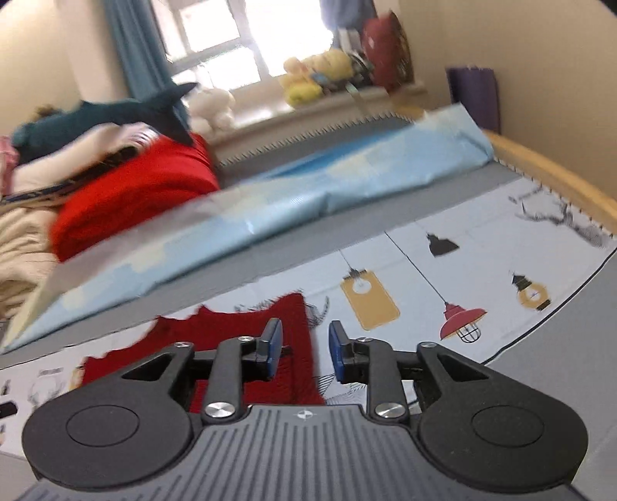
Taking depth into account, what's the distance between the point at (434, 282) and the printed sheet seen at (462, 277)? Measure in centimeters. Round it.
5 cm
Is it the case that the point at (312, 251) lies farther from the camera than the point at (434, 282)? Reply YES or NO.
YES
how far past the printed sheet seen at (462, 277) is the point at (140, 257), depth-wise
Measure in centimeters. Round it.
30 cm
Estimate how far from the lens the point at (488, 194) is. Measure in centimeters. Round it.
55 cm
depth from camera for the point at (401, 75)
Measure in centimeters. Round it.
106 cm
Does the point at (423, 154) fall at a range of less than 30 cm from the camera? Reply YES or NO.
NO
